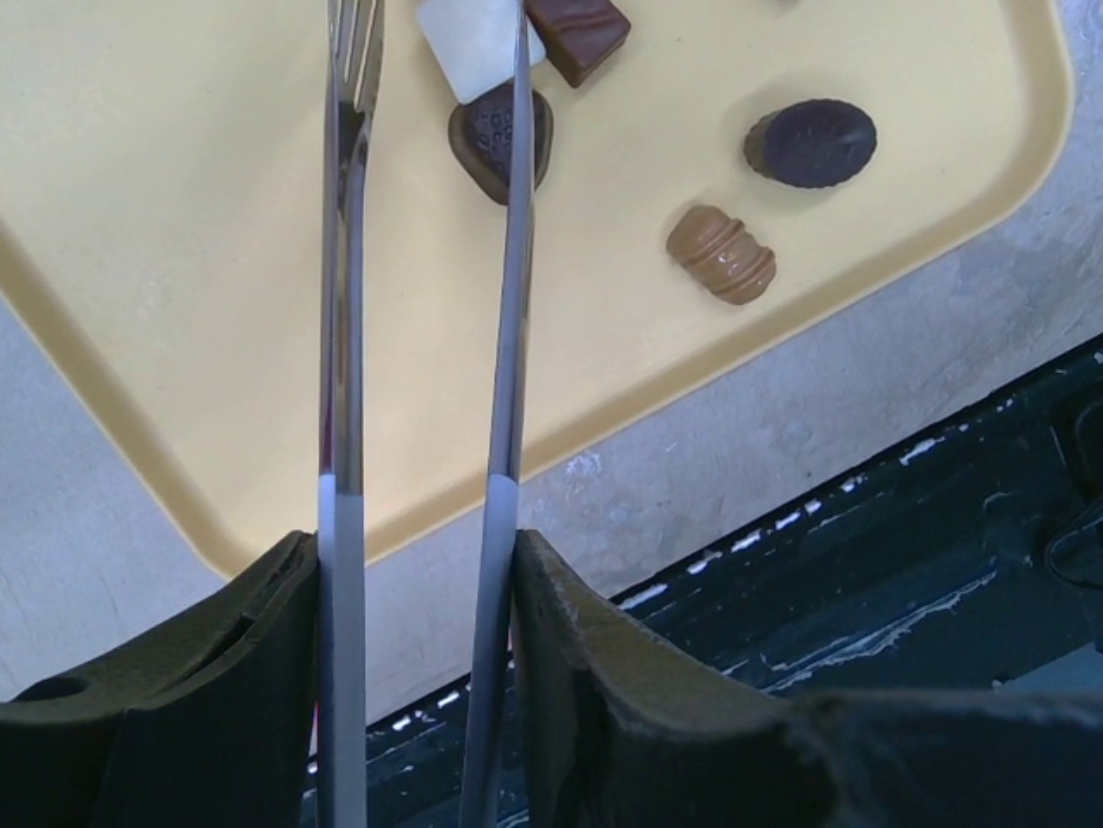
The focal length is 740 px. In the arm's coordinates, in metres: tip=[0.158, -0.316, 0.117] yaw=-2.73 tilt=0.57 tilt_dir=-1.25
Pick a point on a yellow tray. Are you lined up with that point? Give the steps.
Yellow tray: at (62, 209)
Spot straight below the gripper: (413, 415)
Error right in the picture ≈ -0.105 m
Error up in the picture ≈ 0.065 m
Picture right, in the arm's axes = (cos(yaw), sin(yaw)) = (cos(-2.73), sin(-2.73)) = (-0.916, -0.400)
Picture up, in the arm's axes = (-sin(yaw), cos(yaw)) = (0.400, -0.916)
Move = error right × picture right + error up × picture up = -0.105 × (-0.916, -0.400) + 0.065 × (0.400, -0.916) = (0.122, -0.018) m
New position = tip + move = (0.158, -0.316) + (0.122, -0.018) = (0.280, -0.334) m
Distance to move = √(0.122² + (-0.018)²) = 0.123 m
Lined up (within 0.02 m)? 0.123 ≥ 0.02, so no
